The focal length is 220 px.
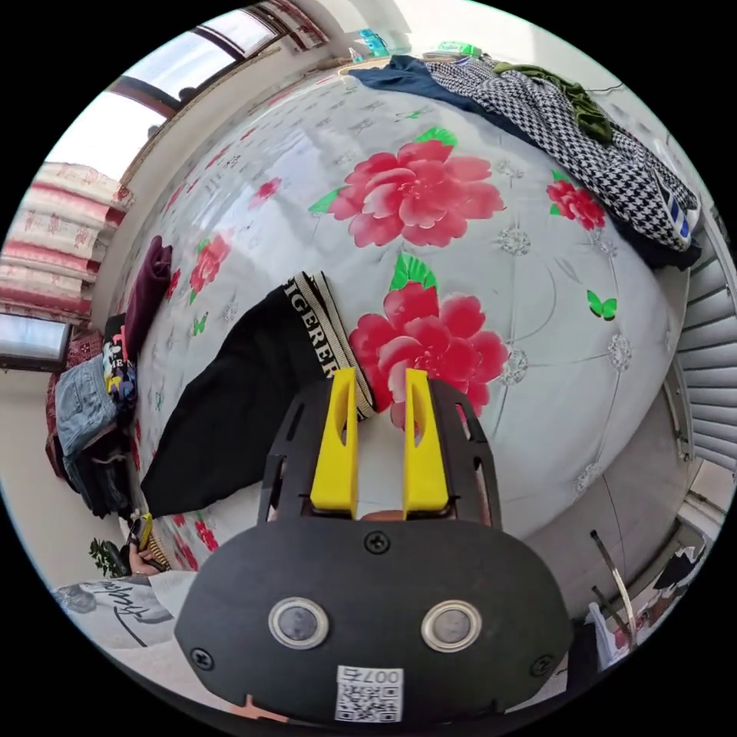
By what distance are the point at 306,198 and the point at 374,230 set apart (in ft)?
0.503

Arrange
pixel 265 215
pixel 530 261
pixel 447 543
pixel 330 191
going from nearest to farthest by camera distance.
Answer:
pixel 447 543
pixel 530 261
pixel 330 191
pixel 265 215

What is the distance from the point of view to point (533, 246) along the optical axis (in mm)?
157

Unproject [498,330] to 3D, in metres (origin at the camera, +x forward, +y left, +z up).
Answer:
(0.168, -0.116, 0.040)

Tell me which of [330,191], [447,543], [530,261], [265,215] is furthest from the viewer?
[265,215]

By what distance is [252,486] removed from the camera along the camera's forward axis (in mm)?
248

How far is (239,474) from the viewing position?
0.249m

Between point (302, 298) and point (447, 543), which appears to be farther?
point (302, 298)

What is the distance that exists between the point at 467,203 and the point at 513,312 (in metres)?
0.137

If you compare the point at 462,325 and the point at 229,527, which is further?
the point at 229,527

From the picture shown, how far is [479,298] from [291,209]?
1.002 feet

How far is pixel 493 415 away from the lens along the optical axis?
16.4 centimetres

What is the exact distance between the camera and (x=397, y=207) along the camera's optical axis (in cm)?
20.7

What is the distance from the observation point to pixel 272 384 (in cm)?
23.3

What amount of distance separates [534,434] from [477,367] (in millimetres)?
79

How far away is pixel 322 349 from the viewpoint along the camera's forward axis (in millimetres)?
203

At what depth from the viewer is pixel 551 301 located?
0.151 metres

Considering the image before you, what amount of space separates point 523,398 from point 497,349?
0.048 m

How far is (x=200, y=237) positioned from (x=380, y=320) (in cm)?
54.5

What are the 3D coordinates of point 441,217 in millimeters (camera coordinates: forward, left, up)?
(190, -79, 171)

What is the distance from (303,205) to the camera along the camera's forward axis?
25.8 cm

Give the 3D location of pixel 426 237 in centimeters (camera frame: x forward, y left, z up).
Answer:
(19.4, -6.1, 14.4)

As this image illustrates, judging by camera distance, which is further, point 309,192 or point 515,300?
point 309,192
